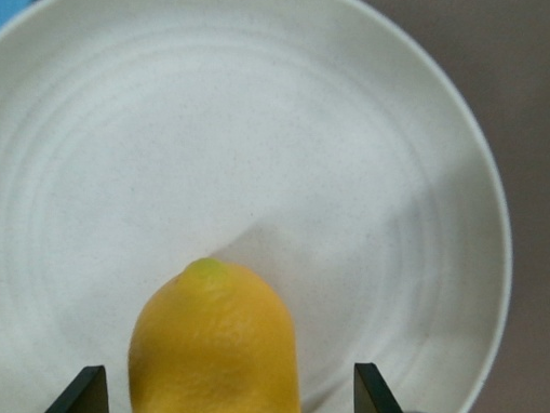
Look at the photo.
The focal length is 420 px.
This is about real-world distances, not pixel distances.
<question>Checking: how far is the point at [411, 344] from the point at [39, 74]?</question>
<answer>Just about 0.179 m.</answer>
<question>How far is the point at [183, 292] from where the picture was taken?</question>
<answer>Close to 0.132 m.</answer>
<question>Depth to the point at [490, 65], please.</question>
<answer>Close to 0.173 m.</answer>
